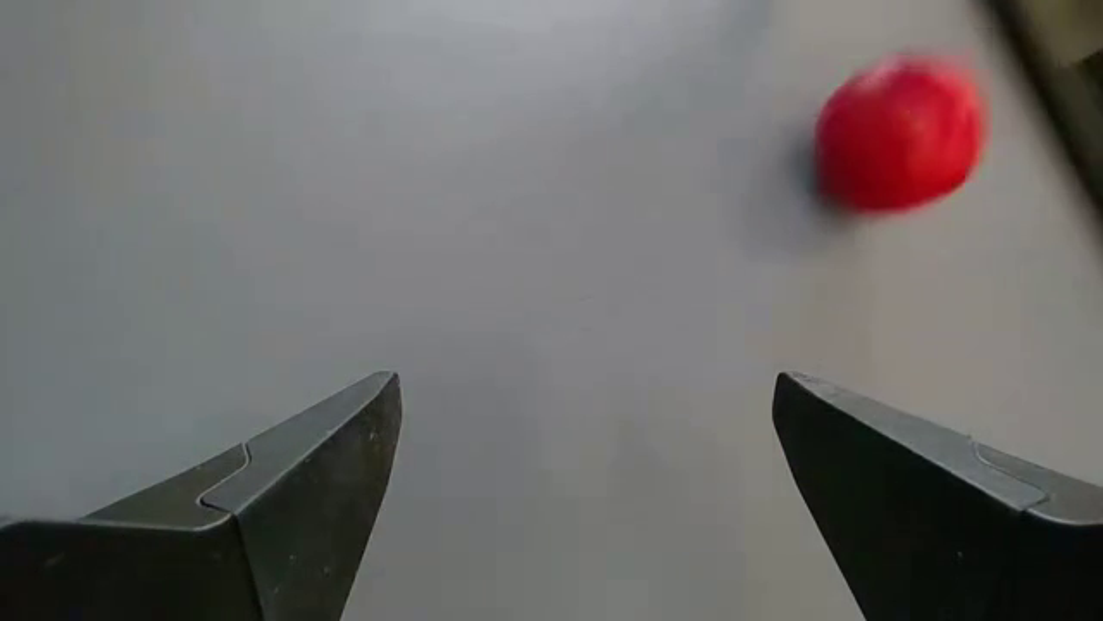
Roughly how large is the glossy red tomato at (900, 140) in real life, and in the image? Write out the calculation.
Real size ≈ 6.8 cm
Edges: (900, 57), (900, 209)
Size in pixels = 209 - 57 = 152 px
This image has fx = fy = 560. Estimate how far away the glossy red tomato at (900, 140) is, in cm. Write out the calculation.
Distance = focal length · real size / size in pixels = 560 · 6.8 / 152 = 25.1 cm
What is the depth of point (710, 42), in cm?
26.3
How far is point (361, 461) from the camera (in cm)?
8.6
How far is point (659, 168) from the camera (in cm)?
23.8
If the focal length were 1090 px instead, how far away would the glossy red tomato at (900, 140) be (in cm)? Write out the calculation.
Distance = focal length · real size / size in pixels = 1090 · 6.8 / 152 = 48.8 cm
